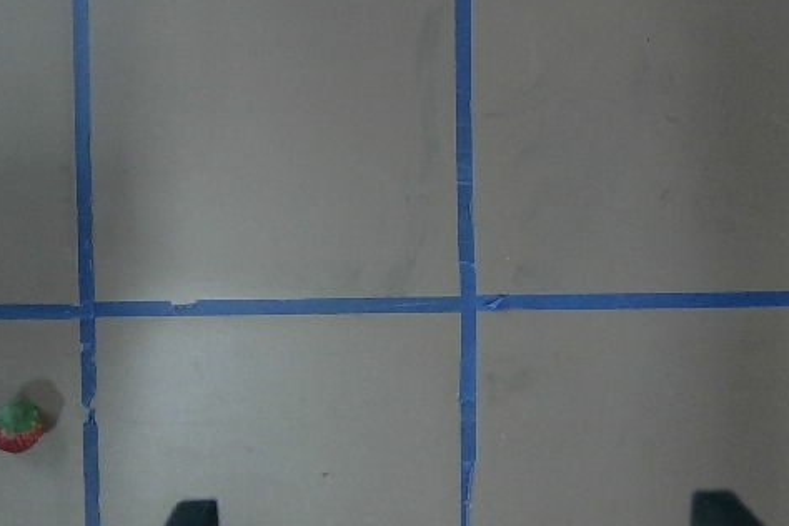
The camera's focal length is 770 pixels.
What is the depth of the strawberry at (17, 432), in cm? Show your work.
Actual size ≈ 3.0 cm
Edges: (4, 405), (26, 448)
Apparent size = √((26 - 4)² + (448 - 405)²) = 48 px
Distance = focal length · actual size / apparent size = 770 · 3.0 / 48 = 48.1 cm
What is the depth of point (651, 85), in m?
0.48
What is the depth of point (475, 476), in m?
0.49
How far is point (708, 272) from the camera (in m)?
0.49
